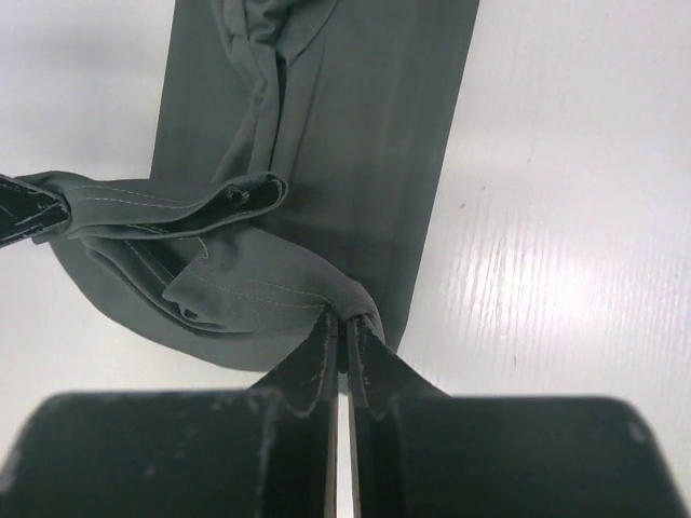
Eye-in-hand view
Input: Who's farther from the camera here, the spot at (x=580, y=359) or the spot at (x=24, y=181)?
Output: The spot at (x=580, y=359)
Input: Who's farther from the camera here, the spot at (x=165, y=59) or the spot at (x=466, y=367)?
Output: The spot at (x=165, y=59)
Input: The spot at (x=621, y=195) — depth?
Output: 246 millimeters
